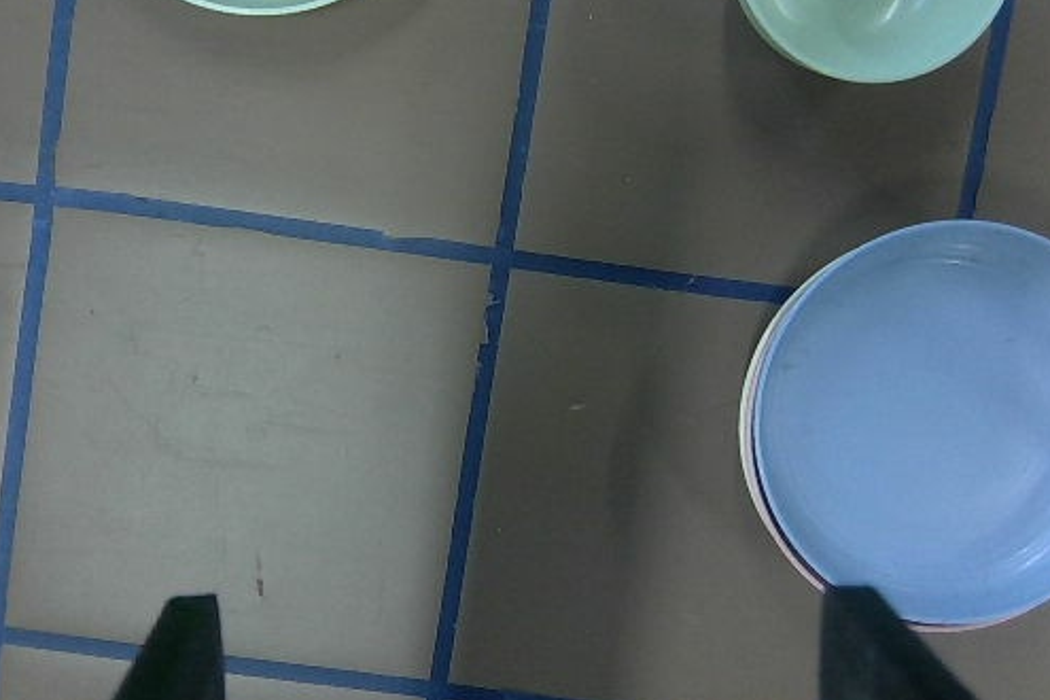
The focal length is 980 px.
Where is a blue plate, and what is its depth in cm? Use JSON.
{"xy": [934, 438], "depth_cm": 52.7}
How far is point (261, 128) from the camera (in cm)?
51.6
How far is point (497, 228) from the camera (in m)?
0.521
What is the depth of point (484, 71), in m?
0.516
